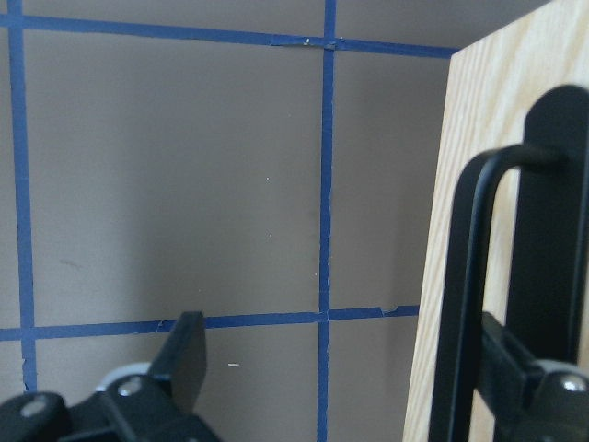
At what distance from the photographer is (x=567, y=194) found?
0.14m

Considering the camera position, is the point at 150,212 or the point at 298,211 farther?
the point at 298,211

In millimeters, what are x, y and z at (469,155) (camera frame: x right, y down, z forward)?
(87, -33, 224)

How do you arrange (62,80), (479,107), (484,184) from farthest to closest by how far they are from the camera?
(62,80), (479,107), (484,184)

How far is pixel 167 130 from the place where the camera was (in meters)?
0.35

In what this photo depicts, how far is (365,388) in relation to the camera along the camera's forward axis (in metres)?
0.40

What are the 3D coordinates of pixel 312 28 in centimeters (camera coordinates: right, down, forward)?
(0.9, -16.1, 36.2)

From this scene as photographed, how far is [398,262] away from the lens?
1.296 ft

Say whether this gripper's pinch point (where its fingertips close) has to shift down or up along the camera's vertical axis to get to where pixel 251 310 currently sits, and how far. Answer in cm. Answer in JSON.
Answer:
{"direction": "down", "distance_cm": 4.0}

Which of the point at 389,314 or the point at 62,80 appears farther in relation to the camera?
the point at 389,314

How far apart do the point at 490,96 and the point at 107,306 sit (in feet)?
1.03

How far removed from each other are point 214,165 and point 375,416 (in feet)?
0.90

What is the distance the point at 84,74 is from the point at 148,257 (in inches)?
5.92

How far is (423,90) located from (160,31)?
8.96 inches

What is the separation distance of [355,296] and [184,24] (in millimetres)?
270

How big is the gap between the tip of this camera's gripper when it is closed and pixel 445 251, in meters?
0.10

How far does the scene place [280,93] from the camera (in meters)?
0.36

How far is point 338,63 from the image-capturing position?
369 millimetres

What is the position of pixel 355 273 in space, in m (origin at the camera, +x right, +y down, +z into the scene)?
(0.048, 0.048, 0.388)

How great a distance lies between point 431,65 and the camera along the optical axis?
38.5 cm

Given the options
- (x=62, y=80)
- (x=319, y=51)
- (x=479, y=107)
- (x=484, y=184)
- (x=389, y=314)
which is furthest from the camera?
(x=389, y=314)

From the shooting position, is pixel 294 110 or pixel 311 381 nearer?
pixel 294 110

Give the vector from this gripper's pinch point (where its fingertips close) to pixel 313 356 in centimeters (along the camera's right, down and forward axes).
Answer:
(-0.1, 8.5, 22.7)

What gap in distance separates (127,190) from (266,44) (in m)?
0.16

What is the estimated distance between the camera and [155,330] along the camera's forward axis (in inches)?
14.06

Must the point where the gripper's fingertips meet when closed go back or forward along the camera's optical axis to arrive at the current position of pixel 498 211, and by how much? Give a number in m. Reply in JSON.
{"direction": "forward", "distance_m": 0.033}

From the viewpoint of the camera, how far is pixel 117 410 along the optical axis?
0.09 meters
